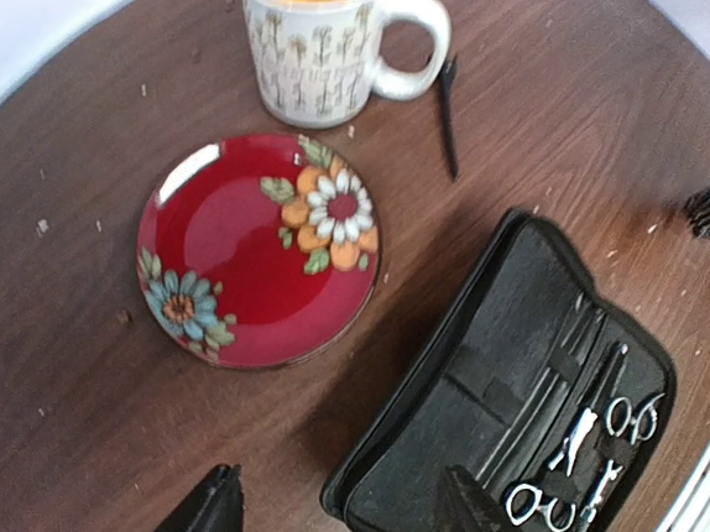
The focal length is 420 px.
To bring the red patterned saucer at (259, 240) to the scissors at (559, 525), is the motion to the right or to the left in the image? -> right
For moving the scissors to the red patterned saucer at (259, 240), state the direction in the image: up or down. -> up
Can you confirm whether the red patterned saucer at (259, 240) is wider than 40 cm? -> no
